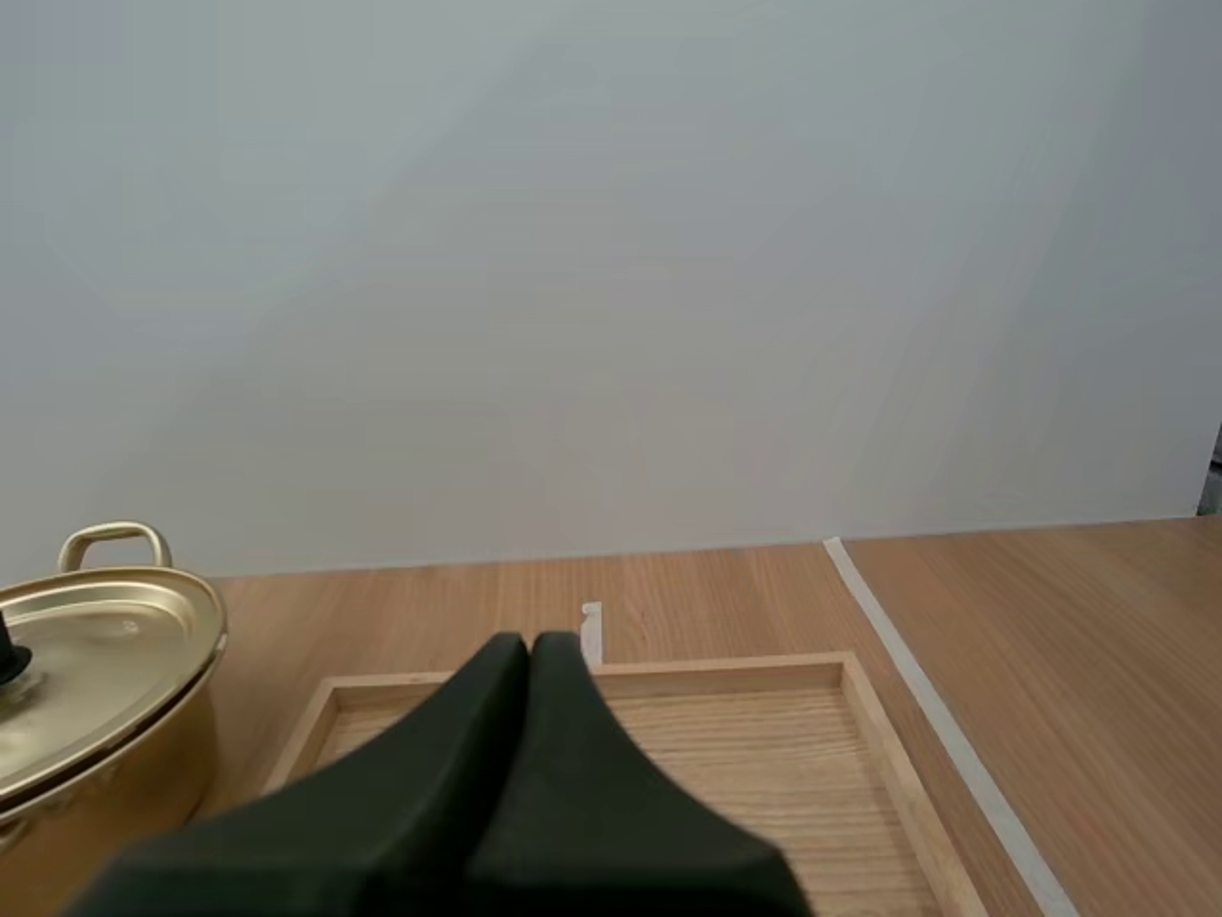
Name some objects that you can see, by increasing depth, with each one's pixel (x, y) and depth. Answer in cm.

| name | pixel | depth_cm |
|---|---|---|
| gold metal pot | [107, 732] | 25.6 |
| wooden tray | [802, 753] | 32.0 |

